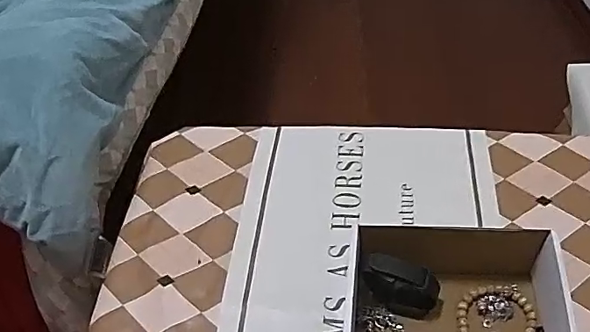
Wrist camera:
Operator: To keep a napkin apart from the dark case located at (401,283), which side of the photo, right or left, should it be placed on? Format: JSON
Robot: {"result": "left"}
Operator: If you covered the half of the photo that does show the dark case located at (401,283), which half would stay visible, left or right? Format: JSON
Robot: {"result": "left"}
